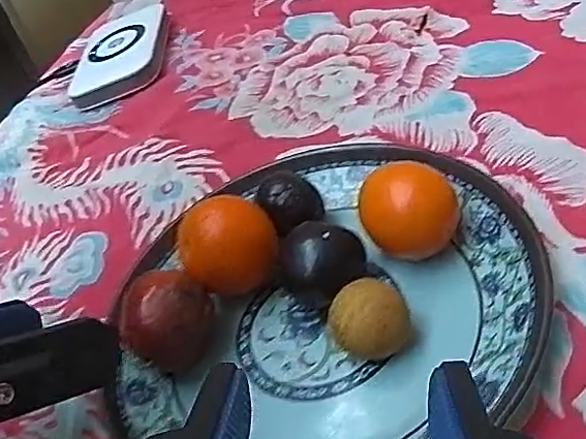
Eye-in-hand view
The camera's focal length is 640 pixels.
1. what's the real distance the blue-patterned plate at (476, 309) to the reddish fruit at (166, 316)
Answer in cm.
9.4 centimetres
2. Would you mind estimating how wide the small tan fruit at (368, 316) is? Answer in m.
0.023 metres
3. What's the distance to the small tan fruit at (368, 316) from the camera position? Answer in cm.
17.5 centimetres
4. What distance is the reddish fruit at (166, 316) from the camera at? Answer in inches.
7.3 inches
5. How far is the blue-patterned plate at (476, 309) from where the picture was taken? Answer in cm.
18.8 centimetres
